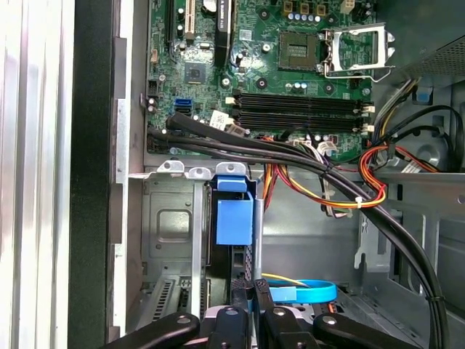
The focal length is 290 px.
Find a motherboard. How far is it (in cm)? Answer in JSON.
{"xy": [236, 65], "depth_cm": 30.3}
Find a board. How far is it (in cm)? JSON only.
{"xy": [259, 32], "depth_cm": 30.7}
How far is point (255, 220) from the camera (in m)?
0.179
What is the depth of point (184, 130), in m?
0.249
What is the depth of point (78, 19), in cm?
14.1
